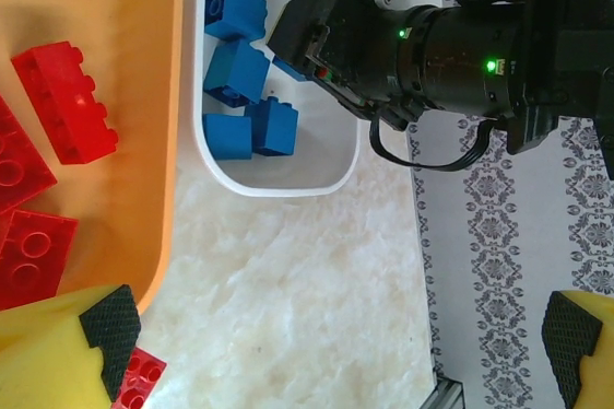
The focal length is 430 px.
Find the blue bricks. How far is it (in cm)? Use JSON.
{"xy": [234, 67], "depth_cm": 31.1}
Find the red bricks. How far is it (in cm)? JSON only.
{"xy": [66, 100], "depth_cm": 22.5}
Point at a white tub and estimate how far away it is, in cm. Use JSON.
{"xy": [279, 188], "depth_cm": 29.9}
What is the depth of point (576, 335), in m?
0.08
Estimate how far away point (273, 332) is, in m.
0.37
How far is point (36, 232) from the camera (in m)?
0.22
